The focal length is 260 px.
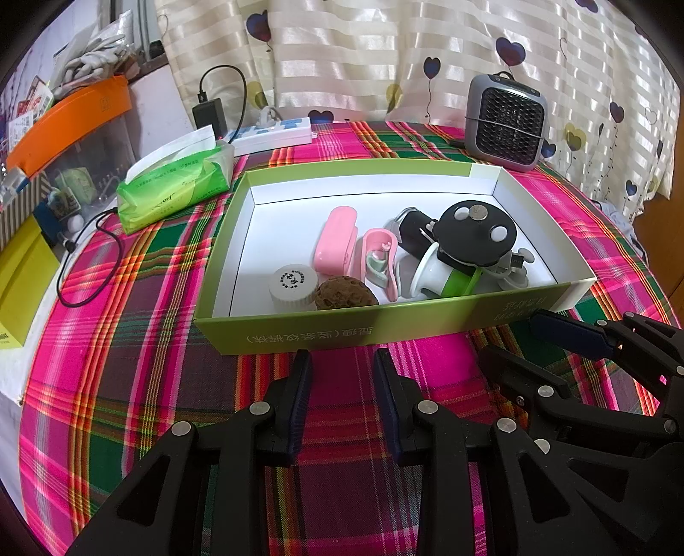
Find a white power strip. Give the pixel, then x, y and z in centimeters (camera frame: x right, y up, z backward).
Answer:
(274, 135), at (-9.5, 21.8, -31.5)

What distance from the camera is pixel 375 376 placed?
0.359 feet

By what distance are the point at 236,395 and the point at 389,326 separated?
0.273 feet

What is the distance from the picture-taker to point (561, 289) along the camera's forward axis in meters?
0.113

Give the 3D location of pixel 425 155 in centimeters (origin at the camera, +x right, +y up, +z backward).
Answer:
(10.8, 17.3, -29.5)

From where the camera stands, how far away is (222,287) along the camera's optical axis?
5.48 inches

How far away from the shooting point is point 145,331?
140 mm

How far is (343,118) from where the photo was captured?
0.405 meters

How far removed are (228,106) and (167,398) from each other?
0.455 metres

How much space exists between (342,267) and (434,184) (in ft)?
0.454

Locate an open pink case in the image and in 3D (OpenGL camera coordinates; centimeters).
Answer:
(378,261), at (2.1, 1.7, -15.1)

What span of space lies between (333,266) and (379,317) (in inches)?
1.83

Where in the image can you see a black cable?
(121, 249)

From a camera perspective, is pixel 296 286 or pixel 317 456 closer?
pixel 317 456

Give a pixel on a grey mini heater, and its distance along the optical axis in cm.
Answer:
(507, 122), 24.3 cm

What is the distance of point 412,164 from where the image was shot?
200 millimetres

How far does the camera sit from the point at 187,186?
0.214 m

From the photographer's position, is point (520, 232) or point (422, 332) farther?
point (520, 232)

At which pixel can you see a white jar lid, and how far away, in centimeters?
(293,282), 13.6 centimeters

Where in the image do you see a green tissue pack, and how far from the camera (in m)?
[175, 180], 0.219 m

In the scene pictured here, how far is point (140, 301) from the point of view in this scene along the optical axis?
0.158 metres

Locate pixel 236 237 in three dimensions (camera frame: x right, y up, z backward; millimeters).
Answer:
(-73, 37, -170)
